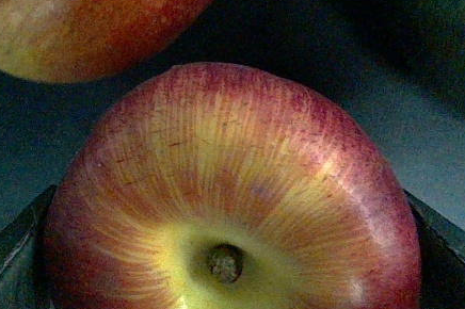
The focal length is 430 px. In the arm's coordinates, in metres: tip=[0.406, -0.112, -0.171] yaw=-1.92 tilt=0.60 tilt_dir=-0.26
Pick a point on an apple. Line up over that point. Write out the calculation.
Apple: at (228, 199)
Spot straight below the gripper: (224, 203)
Error right in the image ≈ 0.000 m
Error up in the image ≈ 0.005 m
Image right, in the arm's axes = (cos(yaw), sin(yaw)) = (cos(-1.92), sin(-1.92)) = (-0.342, -0.940)
Image up, in the arm's axes = (-sin(yaw), cos(yaw)) = (0.940, -0.342)
Move = error right * image right + error up * image up = 0.000 * (-0.342, -0.940) + 0.005 * (0.940, -0.342) = (0.005, -0.002) m
Target = tip + move = (0.406, -0.112) + (0.005, -0.002) = (0.411, -0.114) m
Distance to move = sqrt(0.005^2 + (-0.002)^2) = 0.005 m
Already lined up (within 0.02 m)? 0.005 < 0.02, so yes
